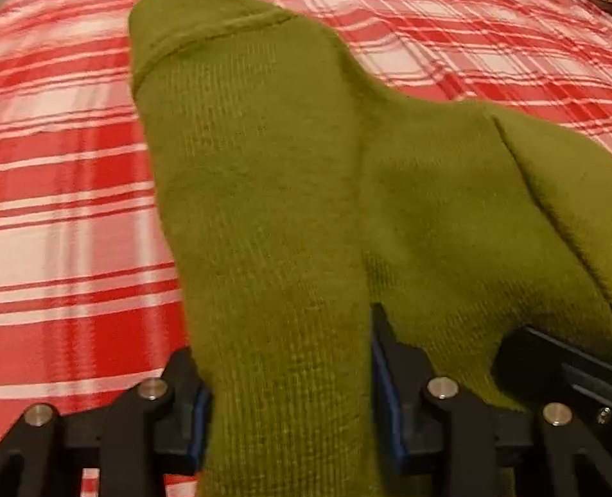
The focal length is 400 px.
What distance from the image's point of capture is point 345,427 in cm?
8.1

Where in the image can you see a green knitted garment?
(276, 162)

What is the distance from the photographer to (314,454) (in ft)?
0.253

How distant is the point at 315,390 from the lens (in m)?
0.082

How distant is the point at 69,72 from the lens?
31.9 centimetres

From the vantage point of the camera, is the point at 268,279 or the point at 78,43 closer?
the point at 268,279

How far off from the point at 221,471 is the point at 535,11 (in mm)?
921

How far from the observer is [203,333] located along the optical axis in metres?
0.089

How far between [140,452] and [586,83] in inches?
25.67

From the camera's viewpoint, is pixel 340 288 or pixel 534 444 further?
pixel 340 288

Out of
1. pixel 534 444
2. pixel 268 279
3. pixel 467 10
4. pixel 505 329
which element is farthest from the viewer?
pixel 467 10

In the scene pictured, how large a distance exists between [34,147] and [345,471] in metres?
0.309

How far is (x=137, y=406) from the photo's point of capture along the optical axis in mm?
72

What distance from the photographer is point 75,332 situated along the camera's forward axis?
17.6 cm

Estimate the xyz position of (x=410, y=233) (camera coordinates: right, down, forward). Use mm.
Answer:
(37, -5, 137)

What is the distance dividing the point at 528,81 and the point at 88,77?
0.506m

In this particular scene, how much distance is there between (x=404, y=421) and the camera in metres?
0.074

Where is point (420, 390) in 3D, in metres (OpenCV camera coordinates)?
(0.025, 0.032, 0.080)
